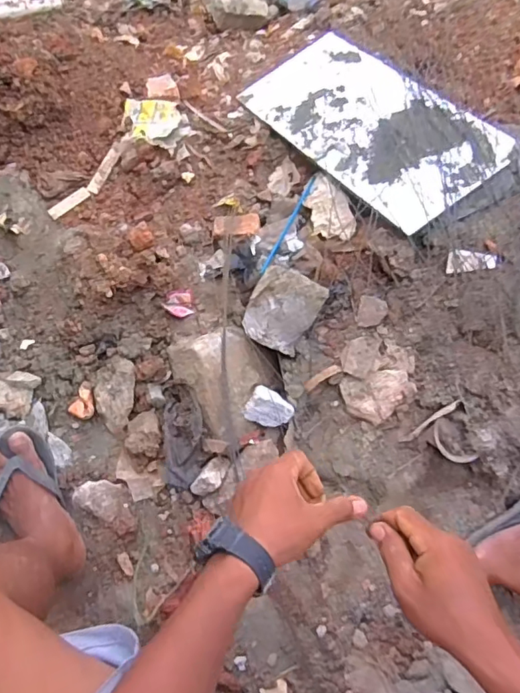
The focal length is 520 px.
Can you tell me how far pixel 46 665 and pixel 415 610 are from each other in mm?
306

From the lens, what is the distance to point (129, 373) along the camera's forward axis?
0.888m

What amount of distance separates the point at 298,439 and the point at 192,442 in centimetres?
19.6

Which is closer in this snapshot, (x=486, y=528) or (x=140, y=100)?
(x=486, y=528)

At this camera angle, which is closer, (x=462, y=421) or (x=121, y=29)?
(x=462, y=421)

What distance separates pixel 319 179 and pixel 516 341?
0.437 meters

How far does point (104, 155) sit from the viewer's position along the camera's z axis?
3.311 ft

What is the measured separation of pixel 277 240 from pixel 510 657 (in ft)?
2.301

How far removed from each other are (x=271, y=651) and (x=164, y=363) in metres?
0.506

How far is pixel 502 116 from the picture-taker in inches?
39.31

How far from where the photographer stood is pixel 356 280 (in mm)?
951

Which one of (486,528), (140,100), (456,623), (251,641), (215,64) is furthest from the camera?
(215,64)

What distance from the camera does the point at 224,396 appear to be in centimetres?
88.3

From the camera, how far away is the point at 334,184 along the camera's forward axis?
96.7 cm

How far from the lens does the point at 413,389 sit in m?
0.885

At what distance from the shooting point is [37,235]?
3.113ft

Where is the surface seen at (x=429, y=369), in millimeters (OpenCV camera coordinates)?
(267, 37, 887)

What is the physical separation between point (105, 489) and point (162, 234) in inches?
18.76

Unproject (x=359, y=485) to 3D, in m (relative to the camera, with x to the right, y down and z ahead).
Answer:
(0.163, 0.238, 0.921)

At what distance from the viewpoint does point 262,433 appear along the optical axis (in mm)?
953

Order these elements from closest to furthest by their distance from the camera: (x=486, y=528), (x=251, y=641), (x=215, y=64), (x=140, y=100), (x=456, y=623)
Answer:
1. (x=456, y=623)
2. (x=251, y=641)
3. (x=486, y=528)
4. (x=140, y=100)
5. (x=215, y=64)

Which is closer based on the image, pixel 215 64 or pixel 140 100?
pixel 140 100

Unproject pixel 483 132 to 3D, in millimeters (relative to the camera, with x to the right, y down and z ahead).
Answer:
(377, -370, 955)
